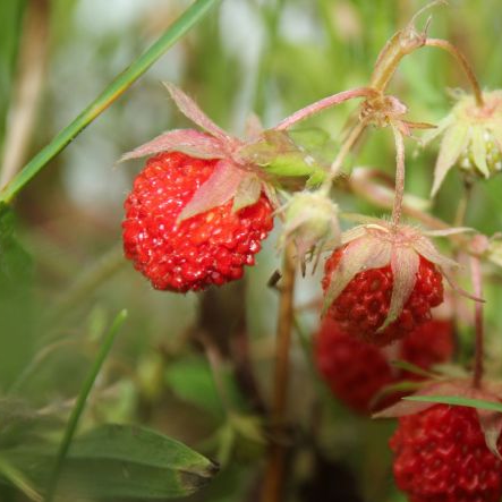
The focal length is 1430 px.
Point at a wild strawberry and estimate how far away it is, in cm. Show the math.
Location: (196, 205)
Endpoints: (189, 289), (201, 110)
Size in the image = √((201 - 189)² + (289 - 110)²) = 179 px
True size ≈ 1.4 cm
Depth = focal length · true size / size in the image = 1430 · 1.4 / 179 = 11.2 cm
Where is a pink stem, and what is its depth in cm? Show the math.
Location: (477, 323)
Endpoints: (476, 257), (478, 388)
Size in the image = √((478 - 476)² + (388 - 257)²) = 131 px
True size ≈ 1.1 cm
Depth = focal length · true size / size in the image = 1430 · 1.1 / 131 = 12.0 cm
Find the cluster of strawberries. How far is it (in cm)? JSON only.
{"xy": [360, 273], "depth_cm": 11.2}
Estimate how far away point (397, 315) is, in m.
0.110
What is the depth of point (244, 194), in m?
0.111
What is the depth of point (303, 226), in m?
0.107
